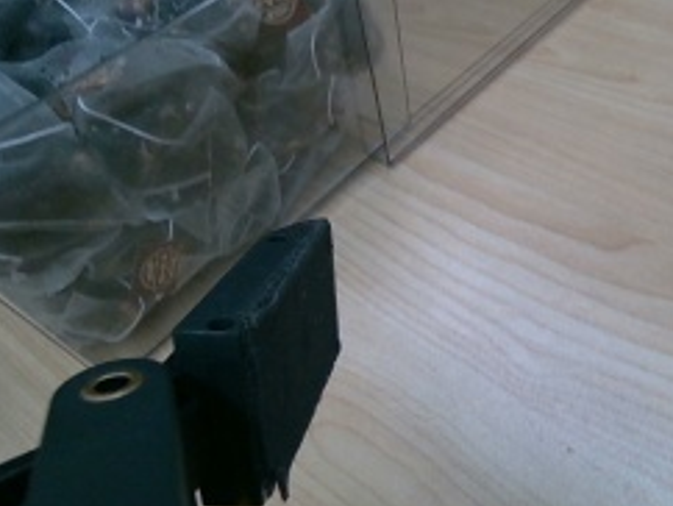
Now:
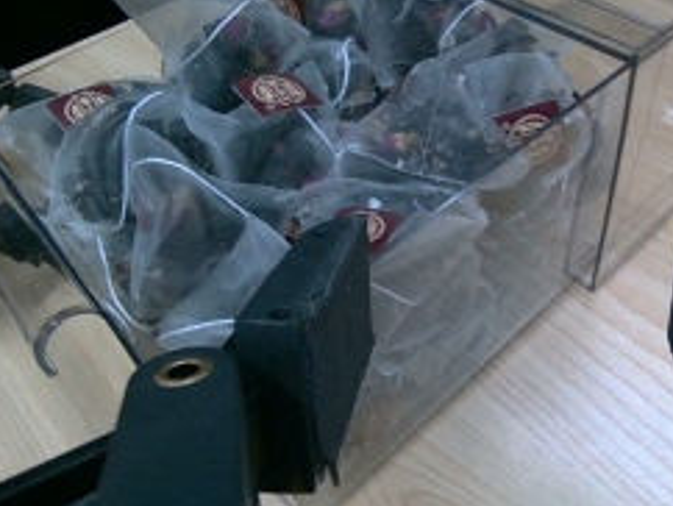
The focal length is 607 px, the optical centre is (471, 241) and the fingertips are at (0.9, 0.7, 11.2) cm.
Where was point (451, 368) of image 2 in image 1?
[241, 230]
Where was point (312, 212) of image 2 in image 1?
[67, 80]
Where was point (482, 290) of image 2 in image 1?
[257, 155]
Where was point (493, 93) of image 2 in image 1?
out of view
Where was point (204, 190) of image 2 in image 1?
out of view
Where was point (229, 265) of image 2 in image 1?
out of view
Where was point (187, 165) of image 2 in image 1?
out of view
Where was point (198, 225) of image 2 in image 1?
out of view
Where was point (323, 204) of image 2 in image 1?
[76, 70]
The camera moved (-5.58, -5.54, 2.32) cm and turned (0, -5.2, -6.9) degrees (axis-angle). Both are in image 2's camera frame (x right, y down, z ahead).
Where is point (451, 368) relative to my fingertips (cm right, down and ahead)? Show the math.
In image 1: (241, 230)
Lens distortion: small
Without the rotation = (241, 230) rotated by (0, 5.2, 6.9) degrees = (305, 207)
Shift in y = 207 − 368 = -161 px
Pixels from centre = 207 − 241 = -34 px
Depth = (focal length × move down − pixels from centre × move ahead) ÷ shift = (607 × (-5.54) − (-34) × 2.32) ÷ (-161) = (-3362.78 − (-78.88)) ÷ (-161) = -3283.9 ÷ (-161) = 20.4 cm
Right of the camera = (x − centre x) × depth ÷ focal length = (451 − 471) × 20.4 ÷ 607 = -0.7 cm
Down from the camera = (y − centre y) × depth ÷ focal length = (368 − 241) × 20.4 ÷ 607 = 4.3 cm
Offset = (right, down, depth) − fingertips = (-0.7, 4.3, 20.4) − (0.9, 0.7, 11.2) = (-1.6, 3.6, 9.2) cm
Is that point where the fingertips would close? no
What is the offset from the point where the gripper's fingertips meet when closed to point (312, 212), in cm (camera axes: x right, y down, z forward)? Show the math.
In image 1: (67, 80)
Lens distortion: small
Without the rotation = (67, 80) rotated by (0, 5.2, 6.9) degrees = (163, 47)
Shift in y = 47 − 212 = -165 px
Pixels from centre = 47 − 241 = -194 px
Depth = (focal length × move down − pixels from centre × move ahead) ÷ shift = (607 × (-5.54) − (-194) × 2.32) ÷ (-165) = (-3362.78 − (-450.08)) ÷ (-165) = -2912.7 ÷ (-165) = 17.7 cm
Right of the camera = (x − centre x) × depth ÷ focal length = (312 − 471) × 17.7 ÷ 607 = -4.6 cm
Down from the camera = (y − centre y) × depth ÷ focal length = (212 − 241) × 17.7 ÷ 607 = -0.8 cm
Offset = (right, down, depth) − fingertips = (-4.6, -0.8, 17.7) − (0.9, 0.7, 11.2) = (-5.5, -1.5, 6.5) cm
Is that point where the fingertips would close? no
